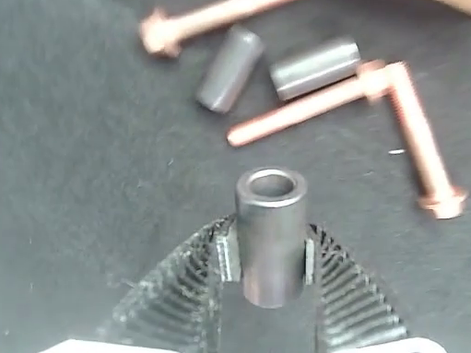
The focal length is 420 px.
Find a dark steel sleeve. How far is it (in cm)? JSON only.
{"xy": [258, 189], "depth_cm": 12.2}
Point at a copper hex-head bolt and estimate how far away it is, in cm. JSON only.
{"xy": [444, 198], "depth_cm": 19.7}
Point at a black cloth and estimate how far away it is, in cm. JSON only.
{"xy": [109, 165], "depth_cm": 20.9}
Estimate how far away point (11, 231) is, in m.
0.221
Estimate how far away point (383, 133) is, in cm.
20.0
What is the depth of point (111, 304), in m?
0.233
